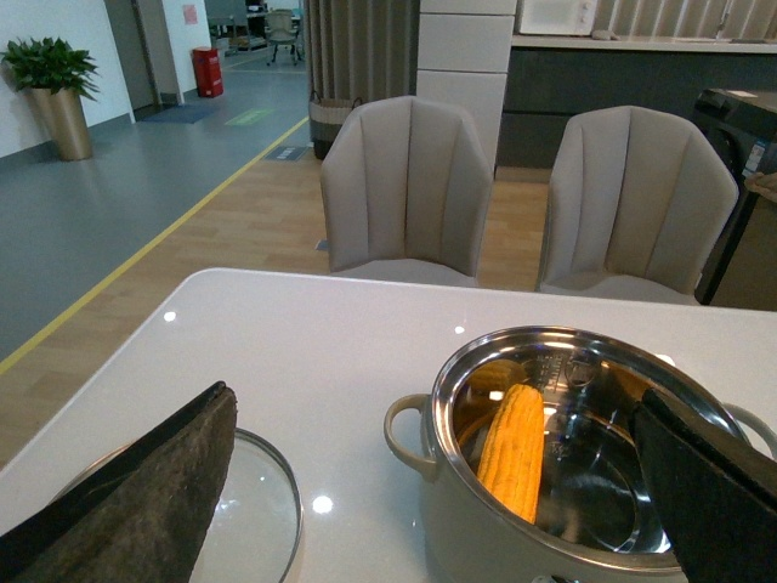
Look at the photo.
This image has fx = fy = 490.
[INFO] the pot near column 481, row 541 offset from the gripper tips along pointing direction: 5 inches
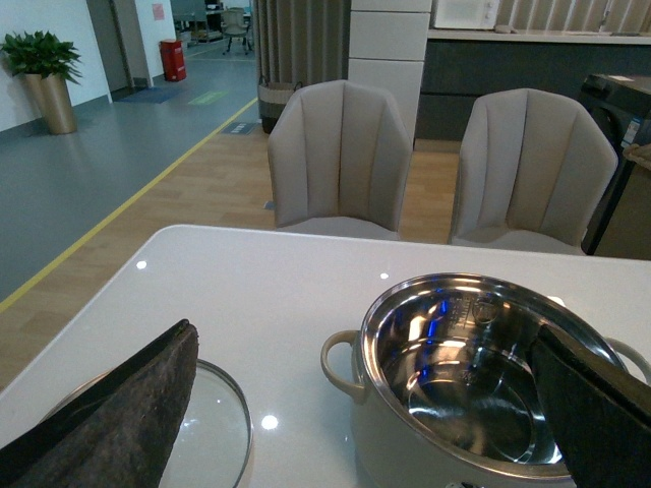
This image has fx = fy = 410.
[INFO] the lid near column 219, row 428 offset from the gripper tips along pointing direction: 9 inches
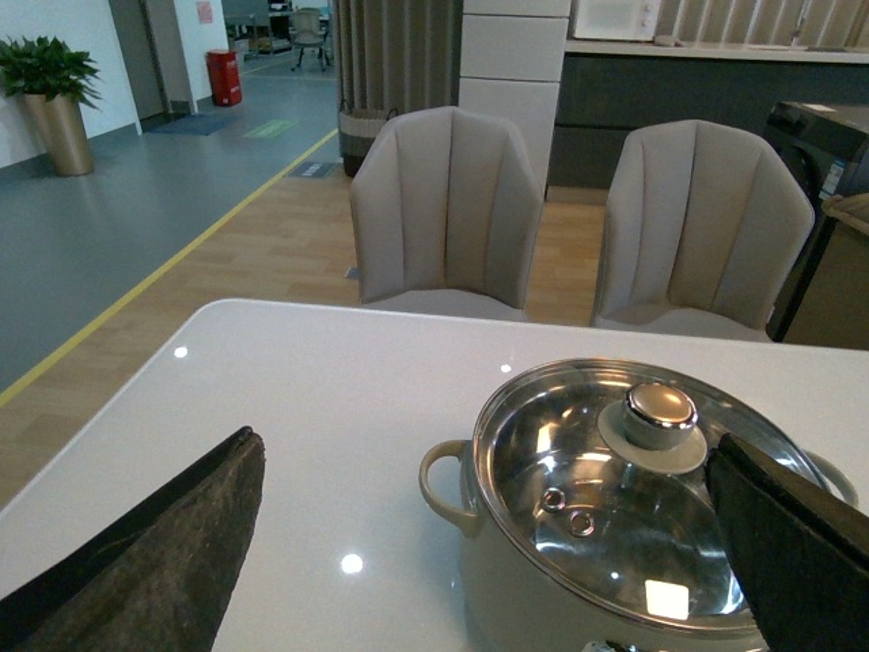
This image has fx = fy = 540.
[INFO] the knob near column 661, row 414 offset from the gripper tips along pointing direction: 8 inches
